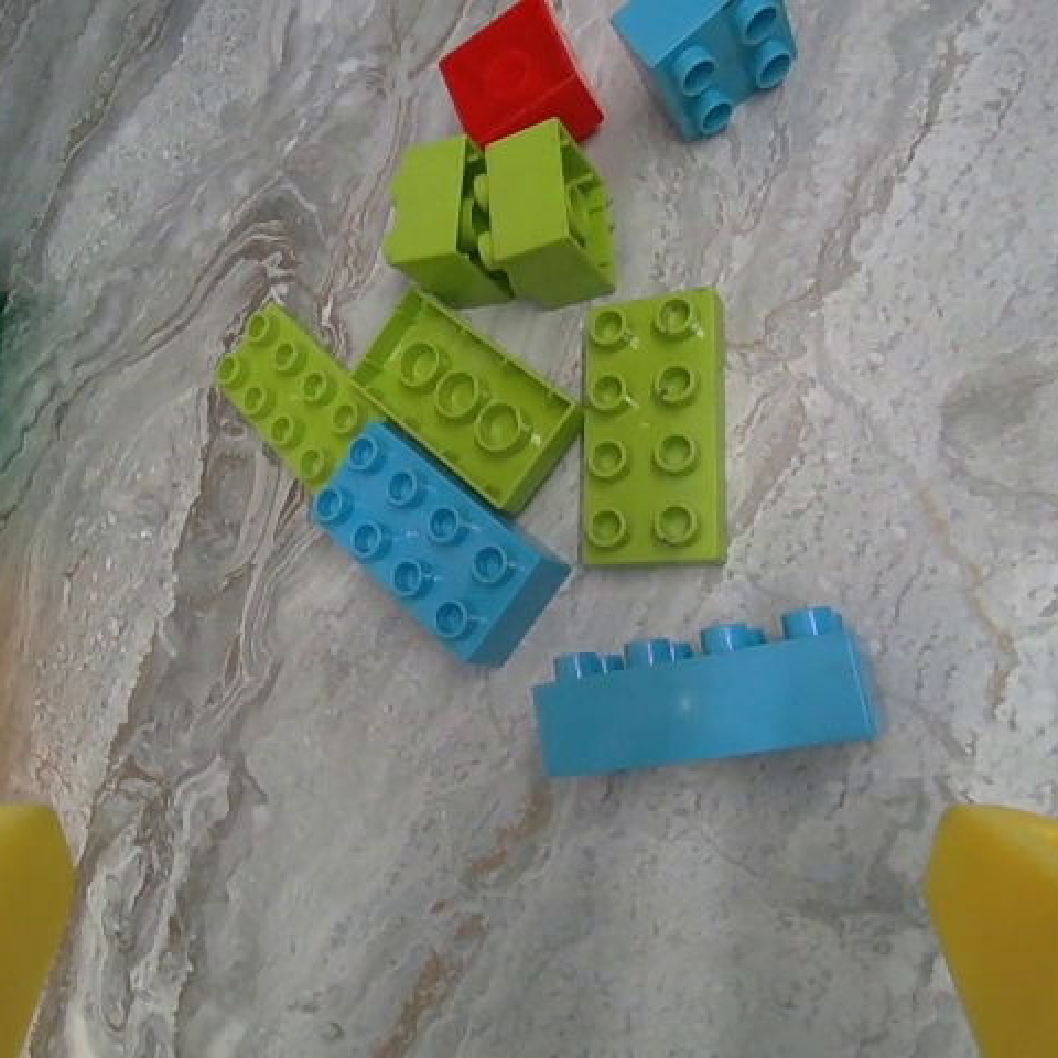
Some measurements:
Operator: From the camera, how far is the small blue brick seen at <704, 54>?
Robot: 7.5 in.
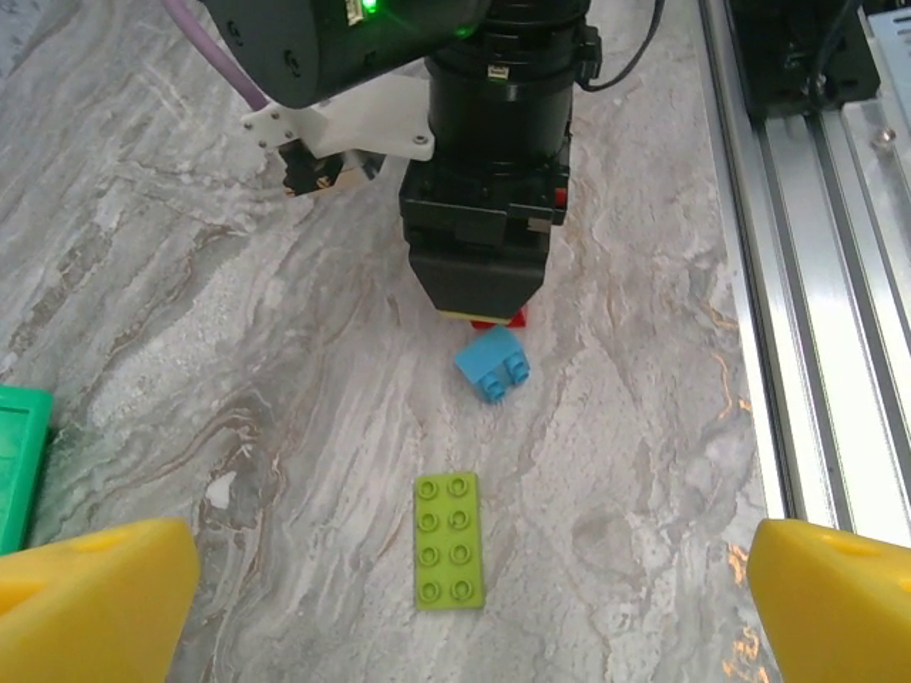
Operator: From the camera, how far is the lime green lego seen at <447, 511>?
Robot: 11.0 in.
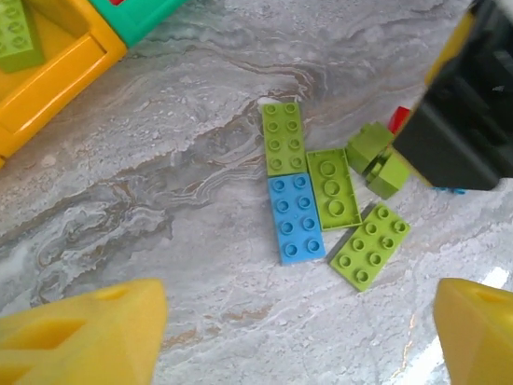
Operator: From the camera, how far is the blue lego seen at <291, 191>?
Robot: 10.8 in.
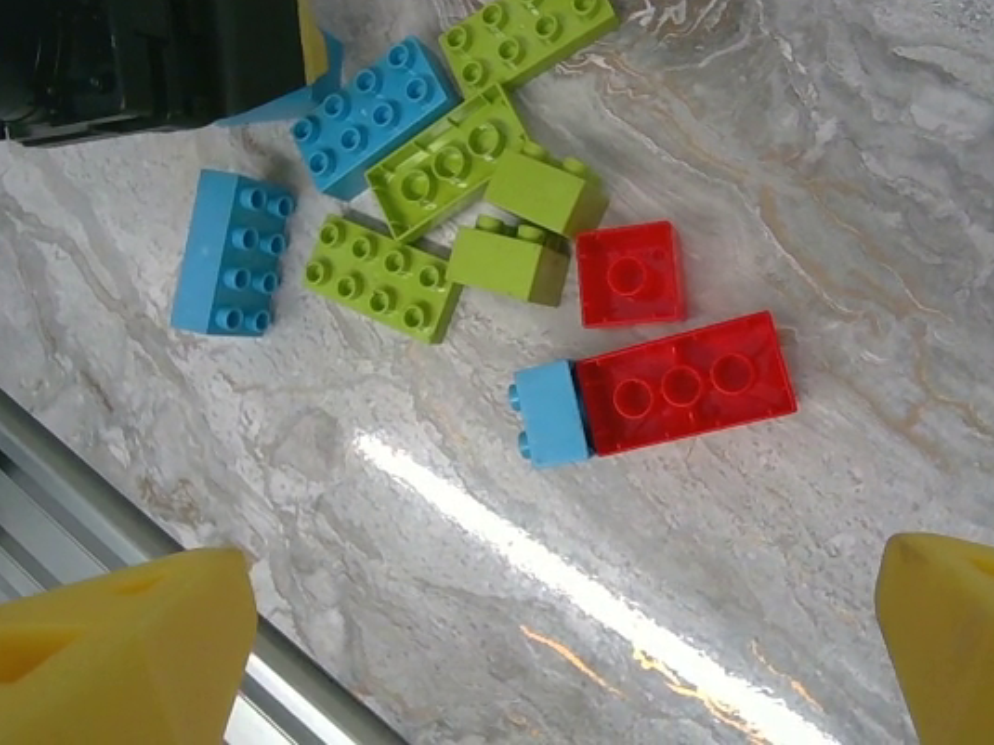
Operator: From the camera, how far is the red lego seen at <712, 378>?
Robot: 8.8 in.
